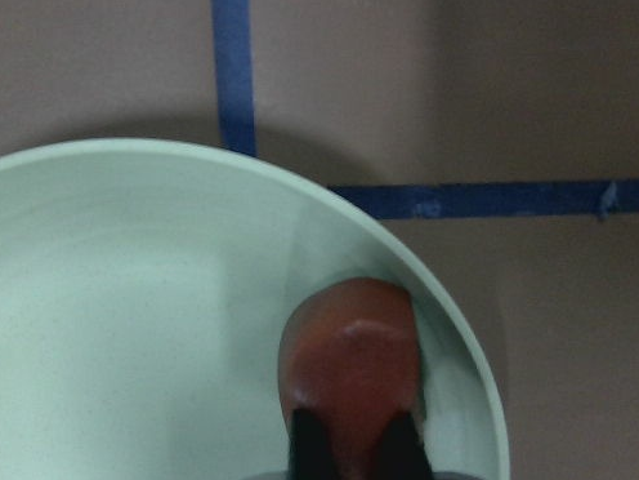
Input: At which pixel can you see a pale green plate, and how far away, in centimeters?
Output: (81, 352), 17.6 cm
Input: The spot at pixel (327, 178) and the spot at pixel (150, 369): distance, in centimeters? Leave out the unit.
Output: 7.8
